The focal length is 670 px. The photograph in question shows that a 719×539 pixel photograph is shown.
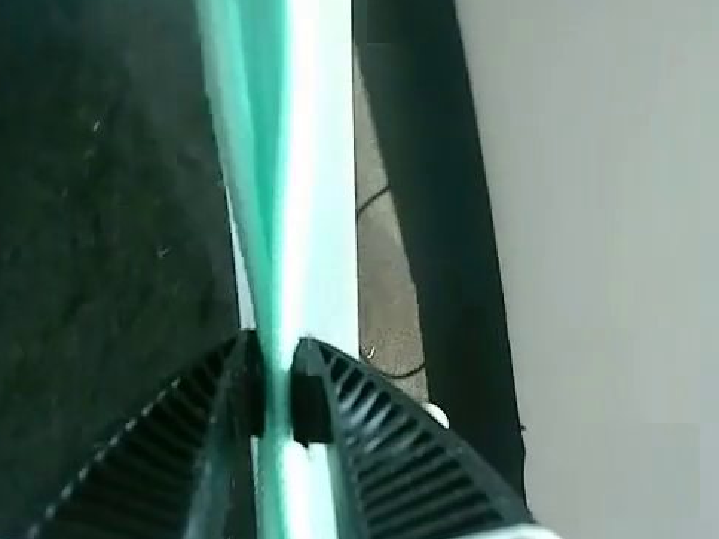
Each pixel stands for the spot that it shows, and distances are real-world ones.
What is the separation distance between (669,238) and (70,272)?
32.2 centimetres

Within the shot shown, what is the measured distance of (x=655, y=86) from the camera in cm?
37.7

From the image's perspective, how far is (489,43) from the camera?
15.88 inches

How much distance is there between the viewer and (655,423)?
425 millimetres

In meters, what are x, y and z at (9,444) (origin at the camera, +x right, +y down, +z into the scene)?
(-0.110, 0.055, 0.207)

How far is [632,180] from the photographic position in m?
0.395

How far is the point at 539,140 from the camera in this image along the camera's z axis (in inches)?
16.06

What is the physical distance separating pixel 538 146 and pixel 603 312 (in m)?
0.108

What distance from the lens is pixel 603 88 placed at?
388 mm

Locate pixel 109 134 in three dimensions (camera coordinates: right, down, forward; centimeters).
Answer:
(-9.4, -5.1, 24.7)

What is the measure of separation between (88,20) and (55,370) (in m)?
0.129

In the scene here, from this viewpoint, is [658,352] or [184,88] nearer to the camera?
[184,88]

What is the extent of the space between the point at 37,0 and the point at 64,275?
9.6cm

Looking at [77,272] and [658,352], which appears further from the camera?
[658,352]

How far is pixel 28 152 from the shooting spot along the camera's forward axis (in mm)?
218

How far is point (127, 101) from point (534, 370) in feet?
1.002

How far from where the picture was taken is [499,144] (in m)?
0.416

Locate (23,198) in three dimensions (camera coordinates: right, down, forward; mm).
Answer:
(-111, -23, 215)

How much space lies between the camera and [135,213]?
254 mm
